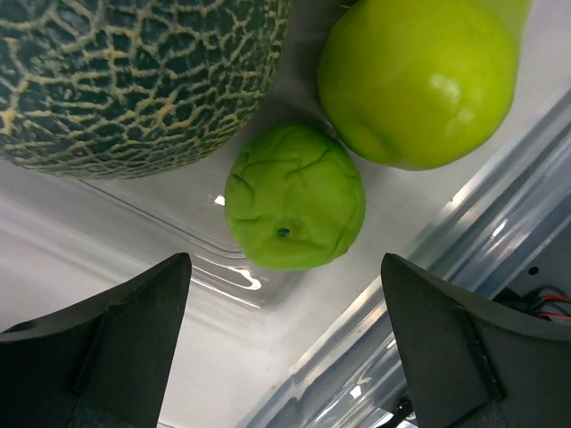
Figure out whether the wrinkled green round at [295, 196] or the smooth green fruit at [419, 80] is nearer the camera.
smooth green fruit
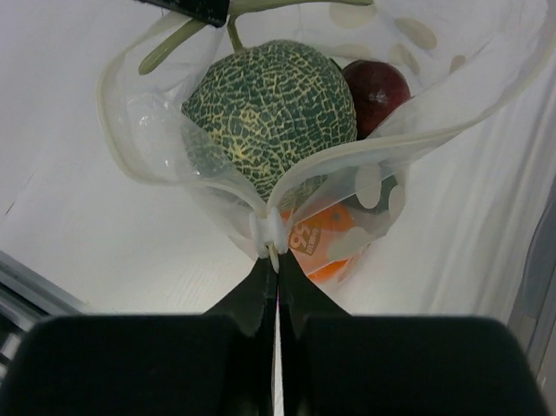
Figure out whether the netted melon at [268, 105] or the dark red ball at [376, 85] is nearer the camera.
netted melon
